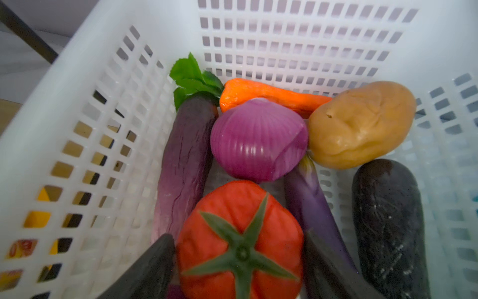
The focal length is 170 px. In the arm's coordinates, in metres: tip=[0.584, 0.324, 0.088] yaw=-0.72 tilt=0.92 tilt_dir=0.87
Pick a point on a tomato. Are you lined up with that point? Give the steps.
Tomato: pixel (209, 279)
Going straight down, the gripper lands at: (234, 240)
Error right in the image: about -0.009 m
Error up in the image: about -0.014 m
Image right, in the arm's axes = (cos(yaw), sin(yaw)) = (cos(-0.72), sin(-0.72)) = (0.752, -0.659)
Image up, in the arm's axes = (-sin(yaw), cos(yaw)) = (0.659, 0.752)
Move = error right * image right + error up * image up = -0.009 * (0.752, -0.659) + (-0.014) * (0.659, 0.752) = (-0.016, -0.005) m
Goal = tip + move = (0.584, 0.324) + (-0.016, -0.005) = (0.568, 0.319) m
Length of the move = sqrt((-0.016)^2 + (-0.005)^2) = 0.017 m
Lined up (within 0.02 m)? 0.017 < 0.02, so yes
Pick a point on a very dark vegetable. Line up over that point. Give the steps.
Very dark vegetable: pixel (387, 203)
Going straight down, the gripper lands at: (234, 240)
Error right in the image: about 0.108 m
Error up in the image: about 0.018 m
Image right, in the arm's axes = (cos(yaw), sin(yaw)) = (cos(-0.72), sin(-0.72)) = (0.752, -0.659)
Image up, in the arm's axes = (-sin(yaw), cos(yaw)) = (0.659, 0.752)
Move = error right * image right + error up * image up = 0.108 * (0.752, -0.659) + 0.018 * (0.659, 0.752) = (0.093, -0.058) m
Goal = tip + move = (0.584, 0.324) + (0.093, -0.058) = (0.677, 0.266) m
Length of the move = sqrt(0.093^2 + (-0.058)^2) = 0.110 m
Lined up before the move (within 0.02 m)? 0.110 >= 0.02, so no
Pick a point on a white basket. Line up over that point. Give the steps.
White basket: pixel (314, 47)
Going straight down, the gripper lands at: (234, 240)
Error right in the image: about 0.072 m
Error up in the image: about 0.139 m
Image right, in the arm's axes = (cos(yaw), sin(yaw)) = (cos(-0.72), sin(-0.72)) = (0.752, -0.659)
Image up, in the arm's axes = (-sin(yaw), cos(yaw)) = (0.659, 0.752)
Move = error right * image right + error up * image up = 0.072 * (0.752, -0.659) + 0.139 * (0.659, 0.752) = (0.146, 0.057) m
Goal = tip + move = (0.584, 0.324) + (0.146, 0.057) = (0.730, 0.381) m
Length of the move = sqrt(0.146^2 + 0.057^2) = 0.157 m
Lined up before the move (within 0.02 m)? 0.157 >= 0.02, so no
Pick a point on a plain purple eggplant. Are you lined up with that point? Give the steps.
Plain purple eggplant: pixel (307, 206)
Going straight down, the gripper lands at: (234, 240)
Error right in the image: about 0.053 m
Error up in the image: about 0.019 m
Image right, in the arm's axes = (cos(yaw), sin(yaw)) = (cos(-0.72), sin(-0.72)) = (0.752, -0.659)
Image up, in the arm's axes = (-sin(yaw), cos(yaw)) = (0.659, 0.752)
Move = error right * image right + error up * image up = 0.053 * (0.752, -0.659) + 0.019 * (0.659, 0.752) = (0.052, -0.021) m
Goal = tip + move = (0.584, 0.324) + (0.052, -0.021) = (0.636, 0.303) m
Length of the move = sqrt(0.052^2 + (-0.021)^2) = 0.056 m
Lined up (within 0.02 m)? 0.056 >= 0.02, so no
